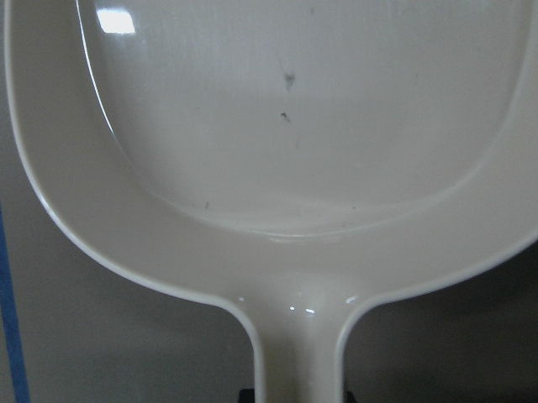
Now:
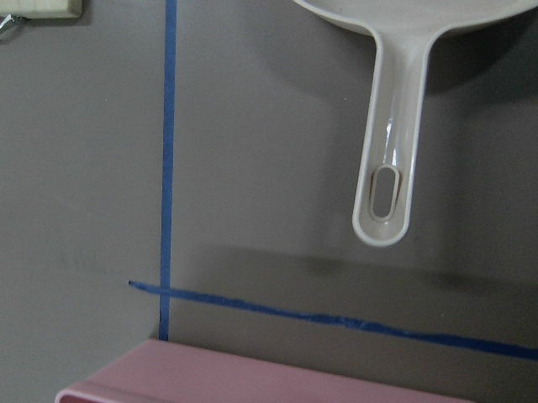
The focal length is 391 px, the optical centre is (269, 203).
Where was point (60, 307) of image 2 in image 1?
out of view
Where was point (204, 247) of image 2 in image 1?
out of view
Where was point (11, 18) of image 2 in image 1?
out of view
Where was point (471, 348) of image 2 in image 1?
out of view
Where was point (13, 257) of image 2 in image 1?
out of view
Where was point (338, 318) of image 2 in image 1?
out of view
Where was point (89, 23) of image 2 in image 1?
out of view
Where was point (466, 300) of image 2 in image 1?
out of view
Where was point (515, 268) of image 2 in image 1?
out of view
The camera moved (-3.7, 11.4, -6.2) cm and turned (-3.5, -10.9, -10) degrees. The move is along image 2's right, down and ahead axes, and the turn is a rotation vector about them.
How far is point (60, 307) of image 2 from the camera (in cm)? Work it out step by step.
Match in image 1: out of view, so can't triangulate
Depth by eye ≈ 39.7 cm
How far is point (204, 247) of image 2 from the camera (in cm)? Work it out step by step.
Match in image 1: out of view, so can't triangulate
Depth by eye ≈ 34.6 cm
